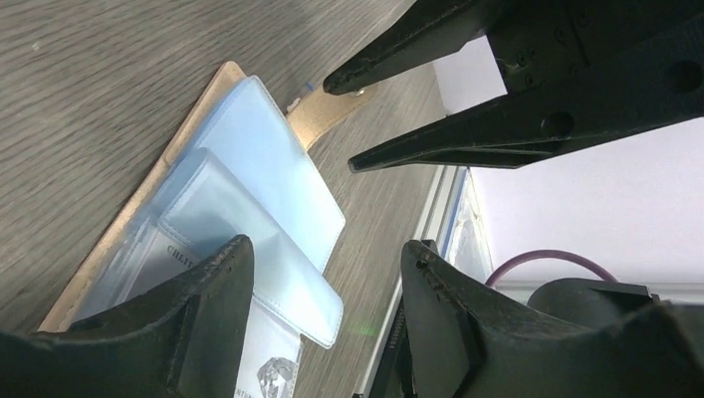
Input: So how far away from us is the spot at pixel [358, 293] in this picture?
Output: 10.3 in.
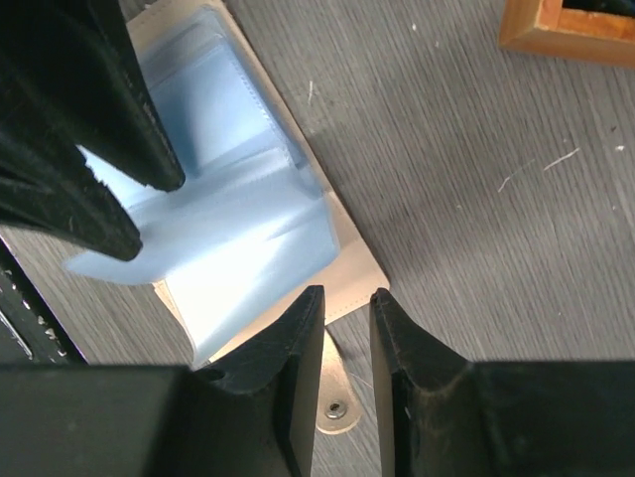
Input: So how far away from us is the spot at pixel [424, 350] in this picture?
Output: 3.4 in.
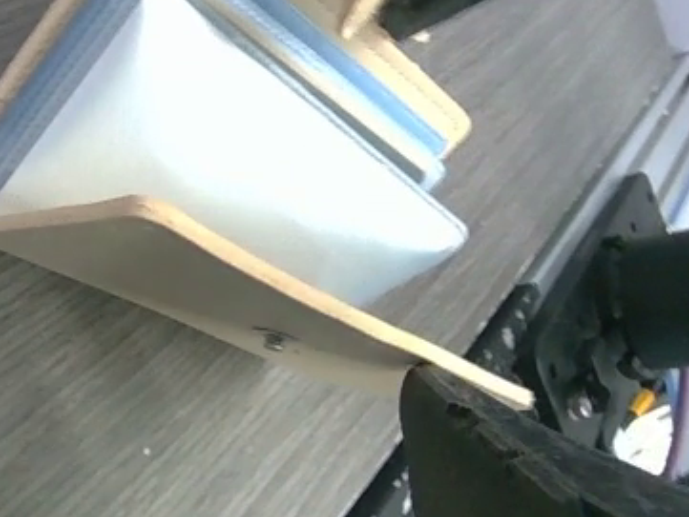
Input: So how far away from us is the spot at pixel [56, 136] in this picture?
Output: 5.7 in.
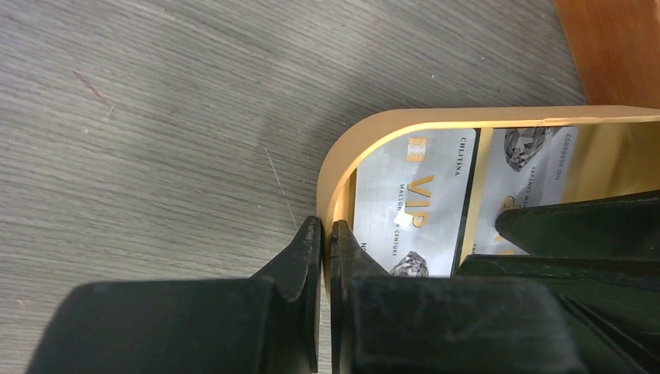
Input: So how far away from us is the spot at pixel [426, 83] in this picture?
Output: 7.1 in.
